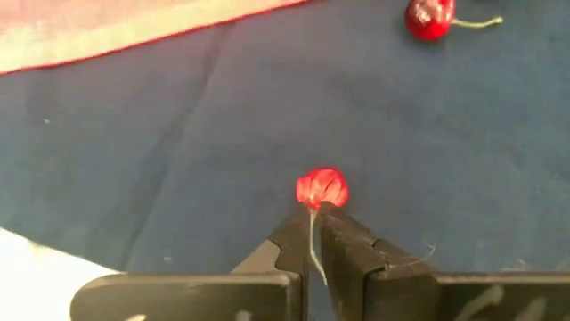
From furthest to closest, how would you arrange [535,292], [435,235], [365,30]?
[365,30] → [435,235] → [535,292]

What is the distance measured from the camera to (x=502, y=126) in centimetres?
13.8

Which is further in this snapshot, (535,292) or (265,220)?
(265,220)

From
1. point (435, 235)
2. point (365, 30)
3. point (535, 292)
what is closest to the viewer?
point (535, 292)

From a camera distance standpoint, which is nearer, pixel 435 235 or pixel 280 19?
pixel 435 235

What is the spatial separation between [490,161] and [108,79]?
0.627 feet

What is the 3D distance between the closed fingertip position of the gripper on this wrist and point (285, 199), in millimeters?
24

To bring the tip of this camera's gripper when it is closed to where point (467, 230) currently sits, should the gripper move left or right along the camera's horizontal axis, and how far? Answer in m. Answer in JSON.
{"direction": "right", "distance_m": 0.070}

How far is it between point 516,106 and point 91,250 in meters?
0.211

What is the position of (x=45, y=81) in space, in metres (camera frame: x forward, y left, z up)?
(0.145, 0.122, 0.041)

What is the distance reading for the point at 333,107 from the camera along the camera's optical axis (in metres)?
0.141

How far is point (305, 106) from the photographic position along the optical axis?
0.141m

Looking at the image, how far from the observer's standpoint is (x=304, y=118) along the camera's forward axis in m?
0.140

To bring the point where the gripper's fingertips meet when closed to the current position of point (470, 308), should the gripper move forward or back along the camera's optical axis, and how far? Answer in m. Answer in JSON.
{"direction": "back", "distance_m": 0.073}

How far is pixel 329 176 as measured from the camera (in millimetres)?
122

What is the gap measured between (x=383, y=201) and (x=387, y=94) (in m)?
0.052

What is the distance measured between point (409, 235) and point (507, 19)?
0.127 meters

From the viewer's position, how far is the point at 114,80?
0.146 m

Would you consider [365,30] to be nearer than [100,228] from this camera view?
No

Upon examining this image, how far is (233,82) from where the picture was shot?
0.474ft

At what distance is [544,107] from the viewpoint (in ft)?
0.463

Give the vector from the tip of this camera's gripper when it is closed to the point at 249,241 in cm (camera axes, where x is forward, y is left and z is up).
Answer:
(1.7, 2.7, -1.6)

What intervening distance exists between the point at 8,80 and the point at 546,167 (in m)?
0.266

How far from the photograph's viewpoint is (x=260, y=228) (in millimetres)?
127

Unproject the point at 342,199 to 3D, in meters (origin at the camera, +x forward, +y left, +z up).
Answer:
(0.121, -0.023, -0.015)

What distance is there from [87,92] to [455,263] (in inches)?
7.55

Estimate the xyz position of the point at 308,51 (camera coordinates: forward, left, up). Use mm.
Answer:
(148, -11, 57)
